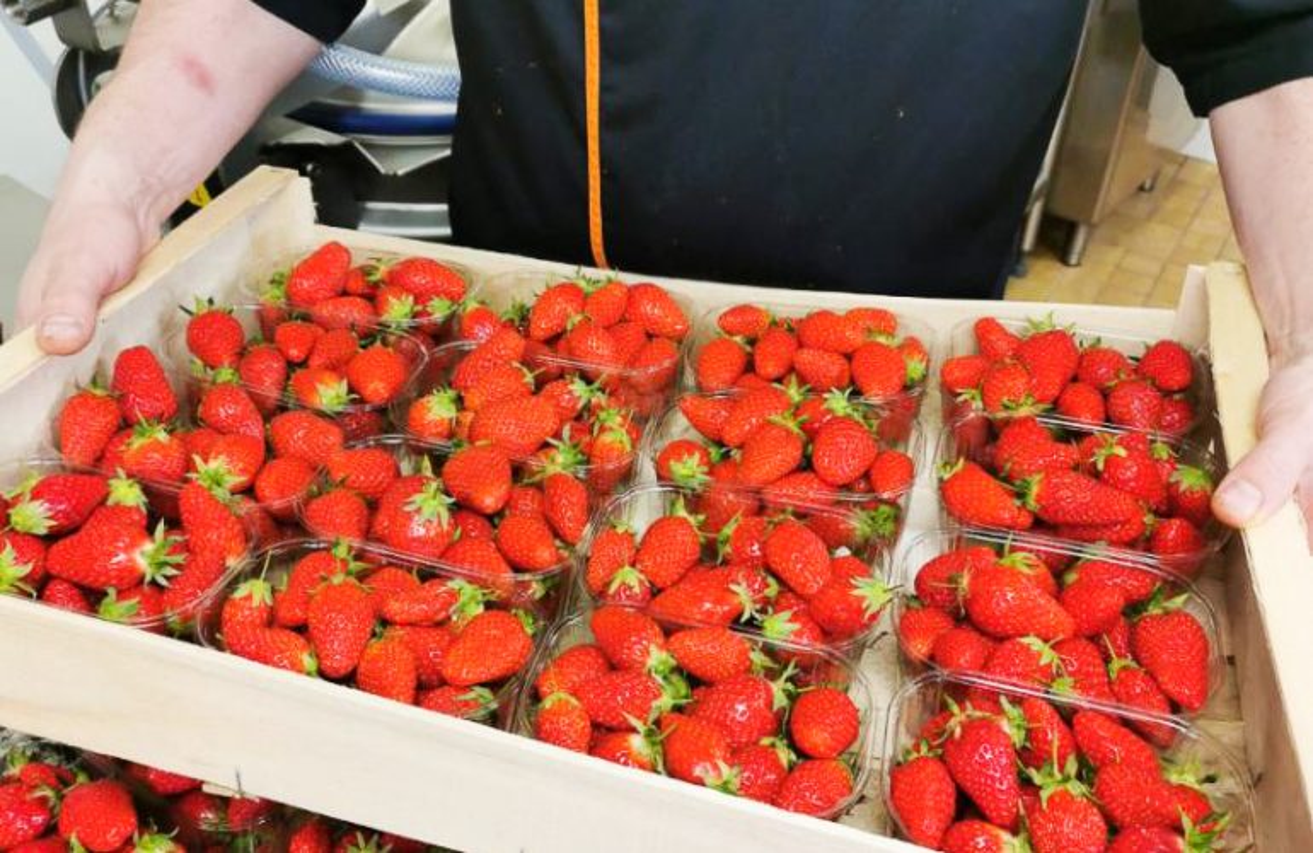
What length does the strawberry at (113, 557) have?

About 5.7 centimetres

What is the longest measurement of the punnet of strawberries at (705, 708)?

About 13.9 centimetres

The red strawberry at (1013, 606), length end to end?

About 4.9 centimetres

